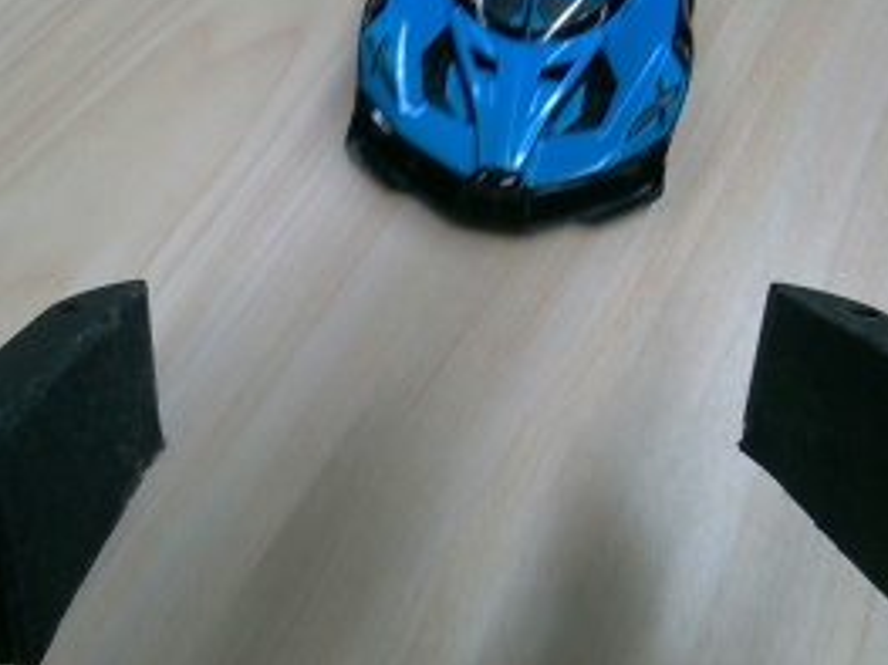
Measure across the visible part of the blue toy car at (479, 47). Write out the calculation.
Actual span ≈ 6.7 cm
Edges: (359, 47), (690, 47)
Span in pixels = 690 − 359 = 331 px
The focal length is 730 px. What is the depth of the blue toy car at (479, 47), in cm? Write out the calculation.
Depth = focal length × actual span / span in pixels = 730 × 6.7 / 331 = 14.8 cm
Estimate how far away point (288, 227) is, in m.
0.153
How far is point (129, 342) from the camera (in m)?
0.089
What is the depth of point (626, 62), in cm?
14.4
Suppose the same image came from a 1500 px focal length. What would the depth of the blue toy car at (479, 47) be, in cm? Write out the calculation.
Depth = focal length × actual span / span in pixels = 1500 × 6.7 / 331 = 30.4 cm
